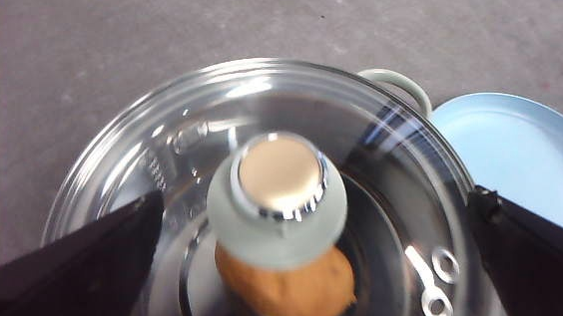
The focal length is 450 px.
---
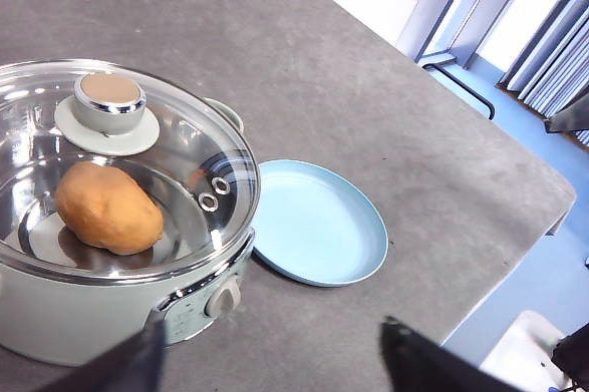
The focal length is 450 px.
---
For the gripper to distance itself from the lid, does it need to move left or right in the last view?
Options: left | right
right
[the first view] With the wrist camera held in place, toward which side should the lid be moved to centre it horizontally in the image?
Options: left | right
left
